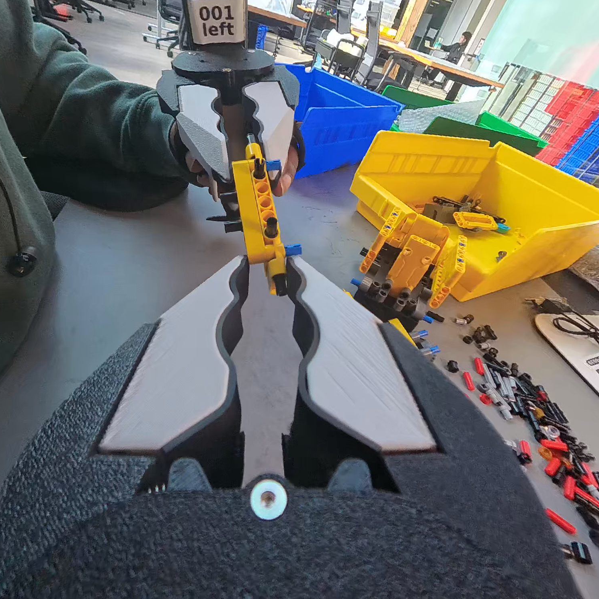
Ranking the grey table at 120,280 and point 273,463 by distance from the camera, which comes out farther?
the grey table at 120,280

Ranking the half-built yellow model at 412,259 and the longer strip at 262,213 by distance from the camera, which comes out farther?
the half-built yellow model

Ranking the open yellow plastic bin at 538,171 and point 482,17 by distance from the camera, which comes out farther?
point 482,17

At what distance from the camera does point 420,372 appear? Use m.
0.083 m

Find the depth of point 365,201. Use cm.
41.7 cm

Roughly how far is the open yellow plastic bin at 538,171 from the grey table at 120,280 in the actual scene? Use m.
0.591 m

